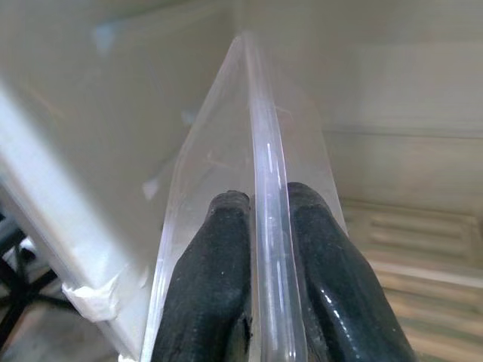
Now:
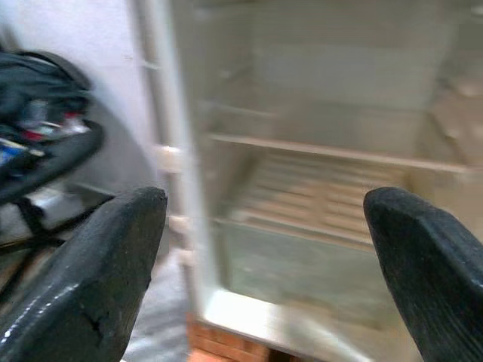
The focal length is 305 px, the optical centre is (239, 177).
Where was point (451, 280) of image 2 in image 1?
on the gripper
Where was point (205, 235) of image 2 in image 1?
out of view
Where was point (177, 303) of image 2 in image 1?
out of view
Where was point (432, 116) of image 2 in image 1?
out of view
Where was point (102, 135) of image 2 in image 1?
hidden
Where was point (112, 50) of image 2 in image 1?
hidden
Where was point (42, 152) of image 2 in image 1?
out of view
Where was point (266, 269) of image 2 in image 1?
out of view
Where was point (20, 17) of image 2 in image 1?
out of view
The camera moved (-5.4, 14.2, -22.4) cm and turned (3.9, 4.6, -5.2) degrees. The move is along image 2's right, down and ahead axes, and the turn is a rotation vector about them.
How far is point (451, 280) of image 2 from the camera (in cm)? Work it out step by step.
Same point in image 1: it moves with the camera, so can't triangulate
Depth: about 6.1 cm
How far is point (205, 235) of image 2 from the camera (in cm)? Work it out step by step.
Same point in image 1: out of view, so can't triangulate
Depth: about 55.9 cm
